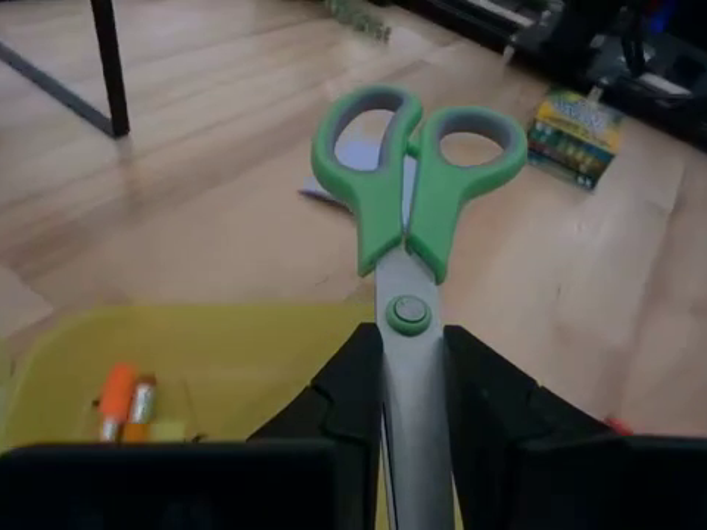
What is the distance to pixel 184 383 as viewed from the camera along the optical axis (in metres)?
0.20

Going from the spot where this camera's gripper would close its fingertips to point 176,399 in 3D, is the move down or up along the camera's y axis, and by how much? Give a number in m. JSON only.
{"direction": "down", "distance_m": 0.033}

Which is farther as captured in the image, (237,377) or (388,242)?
(237,377)

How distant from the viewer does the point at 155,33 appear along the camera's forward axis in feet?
1.34

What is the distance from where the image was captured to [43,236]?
0.795 feet

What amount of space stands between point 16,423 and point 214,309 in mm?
73

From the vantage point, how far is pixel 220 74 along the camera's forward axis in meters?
0.39

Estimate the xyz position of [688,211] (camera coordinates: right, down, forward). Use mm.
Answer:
(288, -46, 399)

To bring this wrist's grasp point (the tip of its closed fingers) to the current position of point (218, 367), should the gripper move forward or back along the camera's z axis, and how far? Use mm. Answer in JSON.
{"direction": "forward", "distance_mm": 93}

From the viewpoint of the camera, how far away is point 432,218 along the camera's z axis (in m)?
0.12

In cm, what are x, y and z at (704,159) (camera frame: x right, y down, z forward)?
(36.4, -10.9, 48.1)

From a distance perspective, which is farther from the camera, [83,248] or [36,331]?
[83,248]

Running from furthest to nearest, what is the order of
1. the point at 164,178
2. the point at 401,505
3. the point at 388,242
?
the point at 164,178
the point at 388,242
the point at 401,505

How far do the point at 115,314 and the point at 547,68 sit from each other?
52.8 centimetres

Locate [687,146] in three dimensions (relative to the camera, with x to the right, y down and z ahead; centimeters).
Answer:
(35.5, -12.6, 49.5)

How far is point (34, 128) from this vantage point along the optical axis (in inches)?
11.58

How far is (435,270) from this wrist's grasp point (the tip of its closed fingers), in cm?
2.1

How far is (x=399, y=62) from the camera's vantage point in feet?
1.57

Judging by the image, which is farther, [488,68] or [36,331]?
[488,68]

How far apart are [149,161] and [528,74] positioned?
0.43 m

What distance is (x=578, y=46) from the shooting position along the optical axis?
51.8 cm

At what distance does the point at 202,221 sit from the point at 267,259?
0.04 meters

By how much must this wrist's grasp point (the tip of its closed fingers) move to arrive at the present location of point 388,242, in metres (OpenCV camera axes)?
(-0.004, -0.026, 0.009)

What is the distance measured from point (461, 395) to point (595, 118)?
42.8cm

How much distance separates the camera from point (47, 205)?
0.26m

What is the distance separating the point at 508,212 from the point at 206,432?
24.9cm

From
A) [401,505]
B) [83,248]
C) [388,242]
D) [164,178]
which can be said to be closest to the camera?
[401,505]
